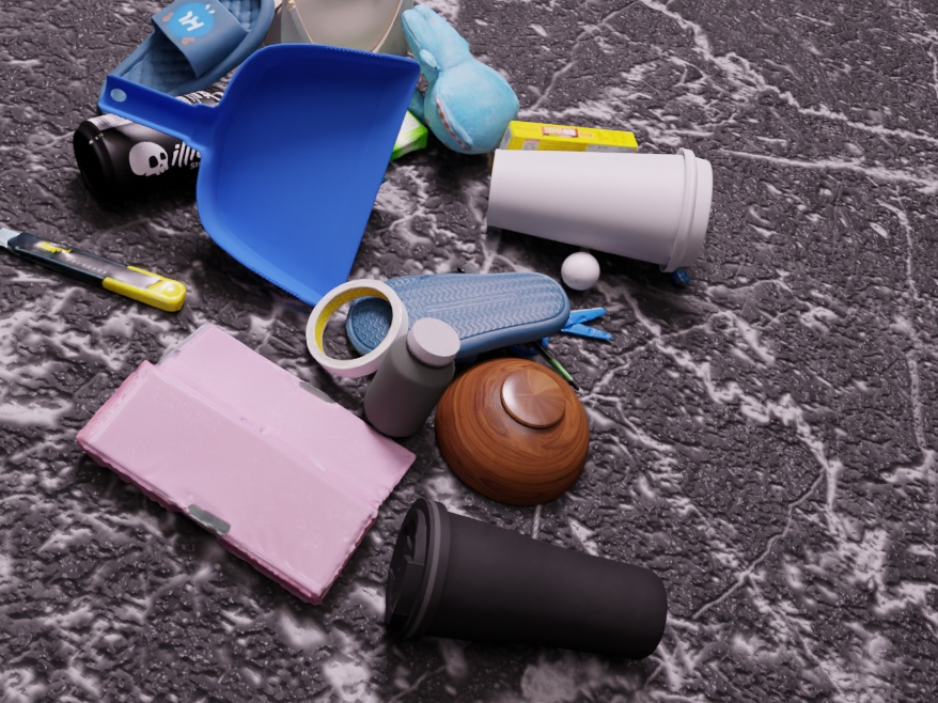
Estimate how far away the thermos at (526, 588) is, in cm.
77.1
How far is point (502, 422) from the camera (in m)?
0.851
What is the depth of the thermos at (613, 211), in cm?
103.9
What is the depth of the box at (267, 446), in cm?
80.9
